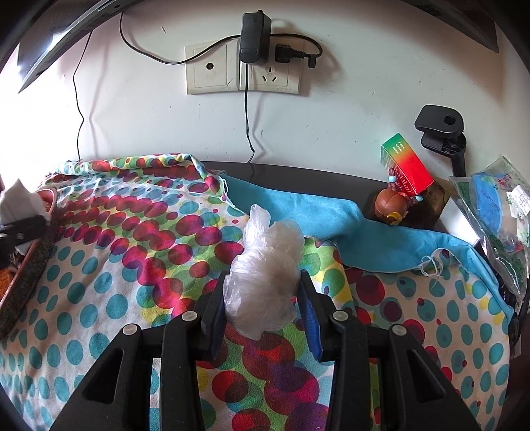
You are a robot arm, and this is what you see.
Tell me if the plastic bag located at (260, 286) is wider than 16 mm. True or false?
Answer: True
